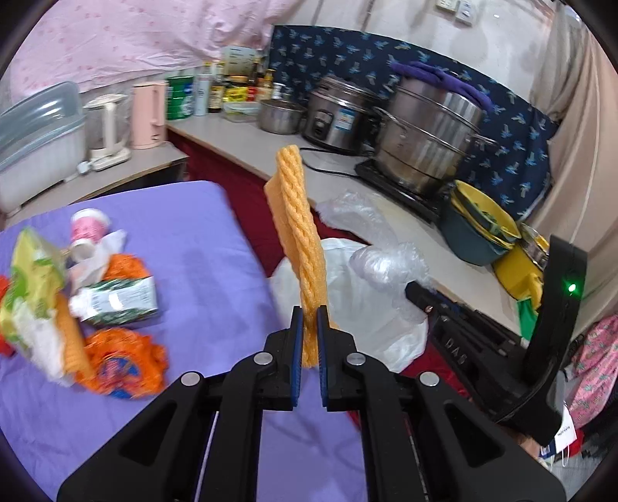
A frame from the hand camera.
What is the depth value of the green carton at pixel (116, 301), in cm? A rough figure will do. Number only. 22
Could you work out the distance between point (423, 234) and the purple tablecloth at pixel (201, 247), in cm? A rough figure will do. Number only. 50
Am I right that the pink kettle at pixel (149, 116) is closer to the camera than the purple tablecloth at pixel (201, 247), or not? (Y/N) N
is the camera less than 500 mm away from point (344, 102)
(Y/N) N
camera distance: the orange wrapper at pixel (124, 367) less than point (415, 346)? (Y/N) Y
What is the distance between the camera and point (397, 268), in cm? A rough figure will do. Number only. 21
